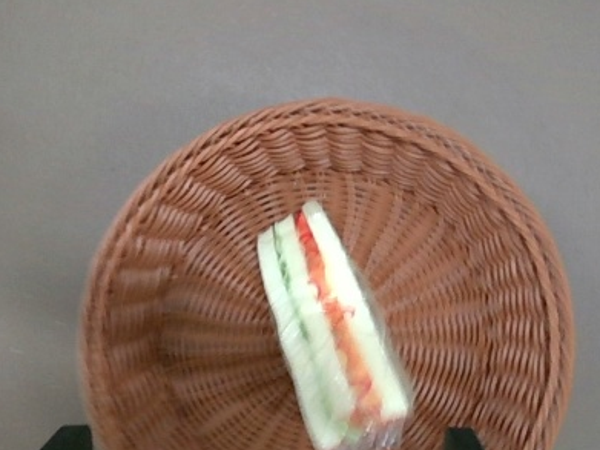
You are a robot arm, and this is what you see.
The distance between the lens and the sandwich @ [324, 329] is 12.1 inches.
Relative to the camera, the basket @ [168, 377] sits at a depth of 15.5 inches.
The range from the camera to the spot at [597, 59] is 15.7 inches.
